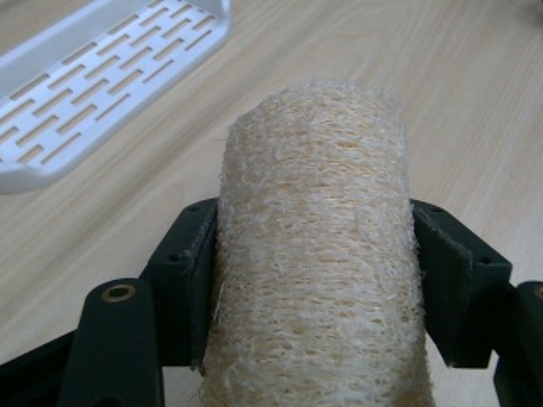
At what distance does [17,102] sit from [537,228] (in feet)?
0.831

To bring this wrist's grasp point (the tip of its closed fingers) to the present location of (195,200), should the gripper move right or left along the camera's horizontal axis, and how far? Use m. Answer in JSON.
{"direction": "left", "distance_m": 0.045}

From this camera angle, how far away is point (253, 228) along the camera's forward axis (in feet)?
0.213

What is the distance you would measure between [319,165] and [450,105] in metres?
0.161

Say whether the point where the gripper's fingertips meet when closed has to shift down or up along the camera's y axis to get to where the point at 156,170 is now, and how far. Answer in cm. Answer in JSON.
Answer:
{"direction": "up", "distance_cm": 2.3}

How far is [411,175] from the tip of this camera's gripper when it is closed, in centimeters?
8.2

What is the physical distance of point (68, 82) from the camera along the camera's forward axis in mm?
193

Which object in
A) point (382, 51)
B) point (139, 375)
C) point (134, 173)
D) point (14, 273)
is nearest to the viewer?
point (139, 375)

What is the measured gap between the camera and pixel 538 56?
21.4 cm

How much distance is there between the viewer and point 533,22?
0.229 metres

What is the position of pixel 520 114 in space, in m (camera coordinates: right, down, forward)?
(0.132, -0.047, 0.191)

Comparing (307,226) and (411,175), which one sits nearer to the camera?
(307,226)

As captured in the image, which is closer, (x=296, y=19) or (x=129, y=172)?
(x=129, y=172)

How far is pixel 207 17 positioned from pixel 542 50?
202mm

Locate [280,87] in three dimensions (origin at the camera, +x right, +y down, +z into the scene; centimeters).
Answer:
(0.5, -6.2, 19.7)

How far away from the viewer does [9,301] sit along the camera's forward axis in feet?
0.459

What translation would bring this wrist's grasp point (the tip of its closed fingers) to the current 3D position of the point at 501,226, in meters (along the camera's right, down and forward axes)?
(0.090, 0.003, 0.046)

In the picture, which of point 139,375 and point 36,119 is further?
point 36,119

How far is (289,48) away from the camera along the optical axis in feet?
0.696

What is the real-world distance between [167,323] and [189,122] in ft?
0.437

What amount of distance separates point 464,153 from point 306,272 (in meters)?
0.153

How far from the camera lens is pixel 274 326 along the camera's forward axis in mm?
56

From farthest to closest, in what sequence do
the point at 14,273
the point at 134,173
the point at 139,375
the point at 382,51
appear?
the point at 382,51
the point at 134,173
the point at 14,273
the point at 139,375

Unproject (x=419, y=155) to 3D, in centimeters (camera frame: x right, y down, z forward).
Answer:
(7.2, -2.3, 17.7)

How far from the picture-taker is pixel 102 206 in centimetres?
16.0

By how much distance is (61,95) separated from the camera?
189 millimetres

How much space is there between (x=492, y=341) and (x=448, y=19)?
22.7 centimetres
